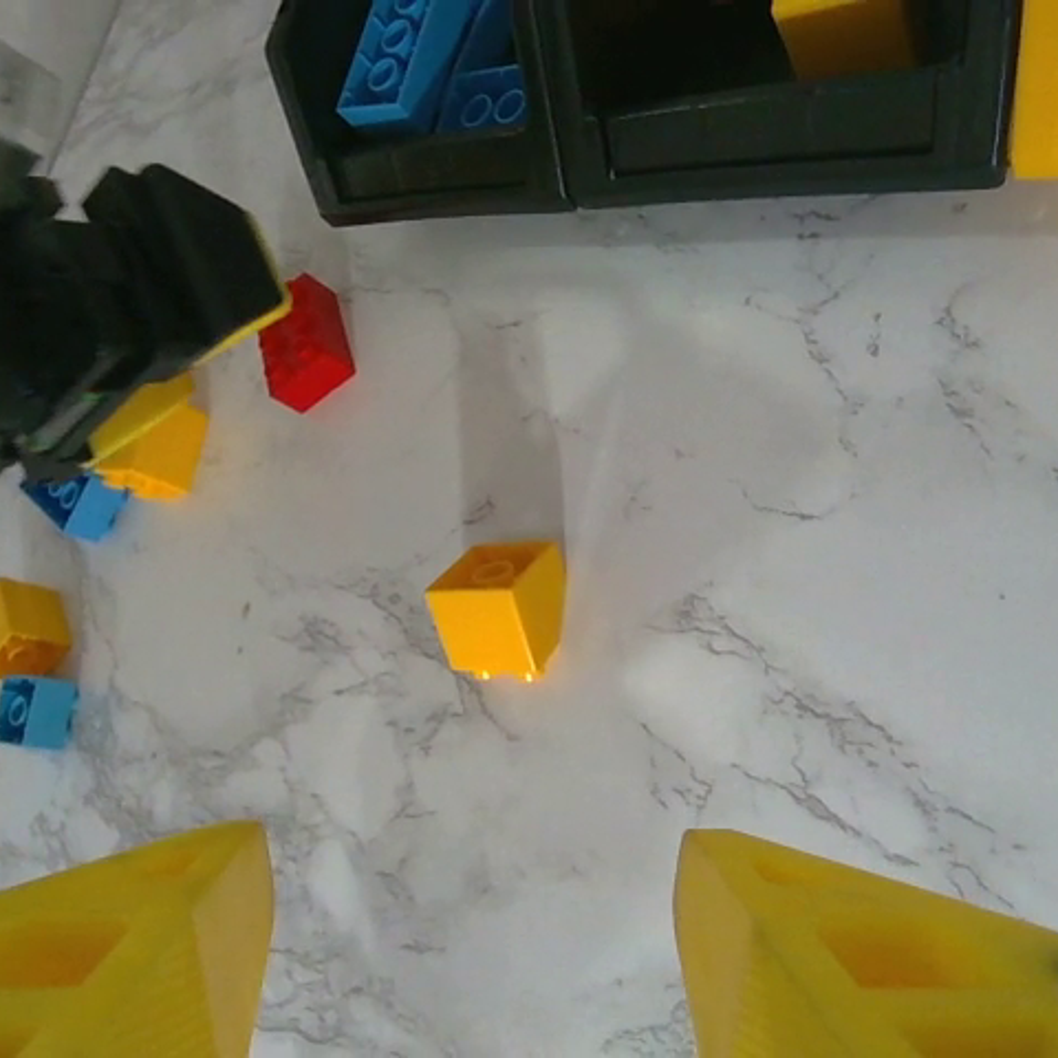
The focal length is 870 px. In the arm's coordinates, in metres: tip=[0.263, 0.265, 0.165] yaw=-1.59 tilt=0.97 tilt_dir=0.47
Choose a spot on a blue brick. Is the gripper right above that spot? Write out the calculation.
Blue brick: at (408, 45)
Going straight down, the gripper lands at: (831, 881)
Gap right in the picture ≈ -0.094 m
Gap up in the picture ≈ 0.288 m
Picture right, in the arm's axes = (cos(yaw), sin(yaw)) = (cos(-1.59), sin(-1.59)) = (-0.019, -1.000)
Picture up, in the arm's axes = (-sin(yaw), cos(yaw)) = (1.000, -0.019)
Move = gap right × picture right + gap up × picture up = -0.094 × (-0.019, -1.000) + 0.288 × (1.000, -0.019) = (0.290, 0.089) m
Target = tip + move = (0.263, 0.265) + (0.290, 0.089) = (0.553, 0.354) m
Length of the move = √(0.290² + 0.089²) = 0.303 m
Lined up (within 0.02 m)? 0.303 ≥ 0.02, so no
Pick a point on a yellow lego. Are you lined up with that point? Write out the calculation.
Yellow lego: at (497, 605)
Going straight down, the gripper lands at: (831, 881)
Gap right in the picture ≈ -0.074 m
Gap up in the picture ≈ 0.075 m
Picture right, in the arm's axes = (cos(yaw), sin(yaw)) = (cos(-1.59), sin(-1.59)) = (-0.019, -1.000)
Picture up, in the arm's axes = (-sin(yaw), cos(yaw)) = (1.000, -0.019)
Move = gap right × picture right + gap up × picture up = -0.074 × (-0.019, -1.000) + 0.075 × (1.000, -0.019) = (0.076, 0.073) m
Target = tip + move = (0.263, 0.265) + (0.076, 0.073) = (0.339, 0.338) m
Length of the move = √(0.076² + 0.073²) = 0.105 m
Lined up (within 0.02 m)? 0.105 ≥ 0.02, so no
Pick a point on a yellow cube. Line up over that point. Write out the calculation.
Yellow cube: at (157, 463)
Going straight down, the gripper lands at: (831, 881)
Gap right in the picture ≈ -0.256 m
Gap up in the picture ≈ 0.174 m
Picture right, in the arm's axes = (cos(yaw), sin(yaw)) = (cos(-1.59), sin(-1.59)) = (-0.019, -1.000)
Picture up, in the arm's axes = (-sin(yaw), cos(yaw)) = (1.000, -0.019)
Move = gap right × picture right + gap up × picture up = -0.256 × (-0.019, -1.000) + 0.174 × (1.000, -0.019) = (0.179, 0.253) m
Target = tip + move = (0.263, 0.265) + (0.179, 0.253) = (0.442, 0.518) m
Length of the move = √(0.179² + 0.253²) = 0.310 m
Lined up to begin with (within 0.02 m)? 0.310 ≥ 0.02, so no
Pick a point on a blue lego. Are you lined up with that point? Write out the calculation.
Blue lego: at (36, 706)
Going straight down, the gripper lands at: (831, 881)
Gap right in the picture ≈ -0.323 m
Gap up in the picture ≈ 0.073 m
Picture right, in the arm's axes = (cos(yaw), sin(yaw)) = (cos(-1.59), sin(-1.59)) = (-0.019, -1.000)
Picture up, in the arm's axes = (-sin(yaw), cos(yaw)) = (1.000, -0.019)
Move = gap right × picture right + gap up × picture up = -0.323 × (-0.019, -1.000) + 0.073 × (1.000, -0.019) = (0.079, 0.322) m
Target = tip + move = (0.263, 0.265) + (0.079, 0.322) = (0.342, 0.587) m
Length of the move = √(0.079² + 0.322²) = 0.332 m
Lined up (within 0.02 m)? 0.332 ≥ 0.02, so no
